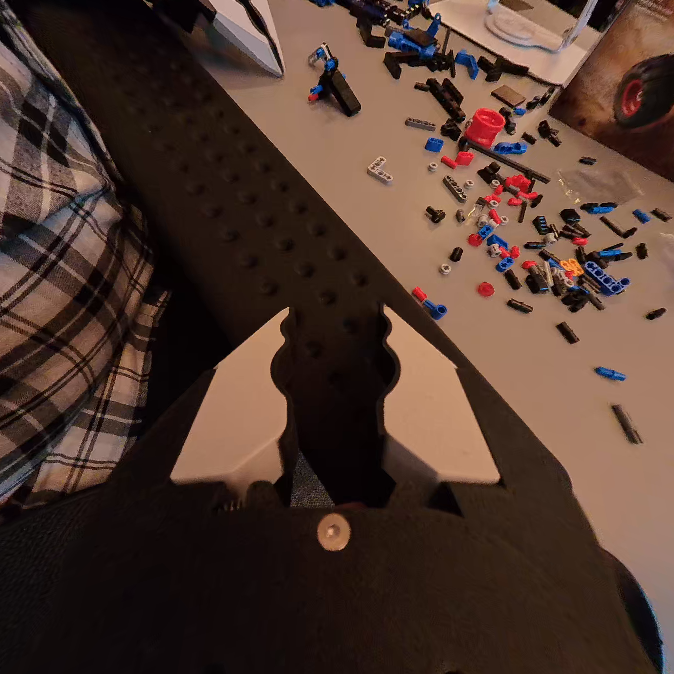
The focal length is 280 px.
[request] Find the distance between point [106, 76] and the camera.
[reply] The depth is 20.7 centimetres.
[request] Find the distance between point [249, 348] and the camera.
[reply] The depth is 10.1 centimetres.
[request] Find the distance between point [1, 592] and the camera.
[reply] The depth is 16.3 centimetres.
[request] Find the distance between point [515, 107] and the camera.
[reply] The depth is 32.9 centimetres.
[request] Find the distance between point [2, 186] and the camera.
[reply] The depth is 12.0 centimetres.
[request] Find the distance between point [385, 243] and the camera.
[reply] The depth is 21.2 centimetres.
